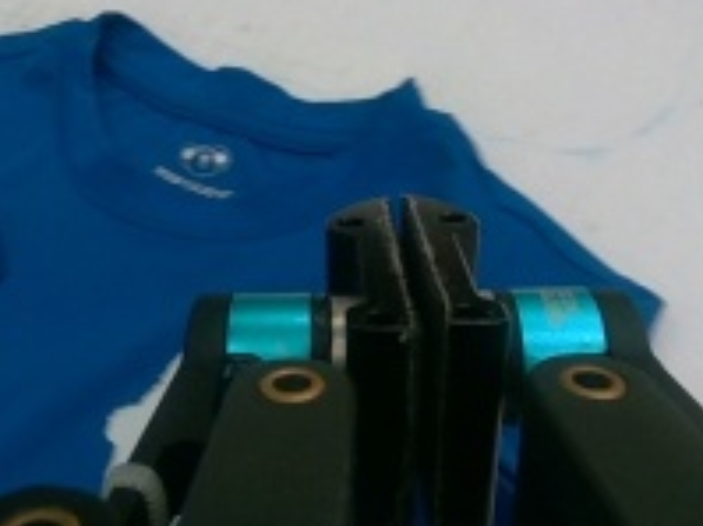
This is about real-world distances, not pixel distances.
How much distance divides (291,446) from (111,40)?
0.25 metres

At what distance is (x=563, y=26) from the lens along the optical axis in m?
0.27

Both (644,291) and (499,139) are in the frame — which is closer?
(644,291)

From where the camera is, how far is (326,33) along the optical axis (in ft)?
0.92

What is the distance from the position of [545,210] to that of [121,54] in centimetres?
15.9

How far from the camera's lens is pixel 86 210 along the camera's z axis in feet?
0.77

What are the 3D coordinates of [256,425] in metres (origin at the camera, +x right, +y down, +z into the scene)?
(-0.008, 0.014, 0.066)

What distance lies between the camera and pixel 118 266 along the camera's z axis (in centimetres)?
22.2

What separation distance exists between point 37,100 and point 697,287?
22.5 cm

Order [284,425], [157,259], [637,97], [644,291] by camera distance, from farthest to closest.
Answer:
[637,97], [157,259], [644,291], [284,425]

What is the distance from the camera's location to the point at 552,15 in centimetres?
27.1

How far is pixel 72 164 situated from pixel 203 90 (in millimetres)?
51

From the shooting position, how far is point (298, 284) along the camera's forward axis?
21.0cm

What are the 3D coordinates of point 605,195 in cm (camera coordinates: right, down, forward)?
(7.2, -1.9, 22.2)

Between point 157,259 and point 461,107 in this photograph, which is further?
point 461,107

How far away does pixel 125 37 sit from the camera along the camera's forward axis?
0.903 ft

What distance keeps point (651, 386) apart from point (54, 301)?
0.602 feet

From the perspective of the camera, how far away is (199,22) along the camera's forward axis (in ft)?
0.96

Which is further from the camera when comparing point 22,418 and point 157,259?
point 157,259

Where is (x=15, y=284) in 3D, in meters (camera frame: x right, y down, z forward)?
(-0.099, 0.006, 0.222)

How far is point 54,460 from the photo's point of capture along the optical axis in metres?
0.19

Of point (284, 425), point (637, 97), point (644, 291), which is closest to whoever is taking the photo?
point (284, 425)

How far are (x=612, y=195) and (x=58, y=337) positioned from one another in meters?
0.16
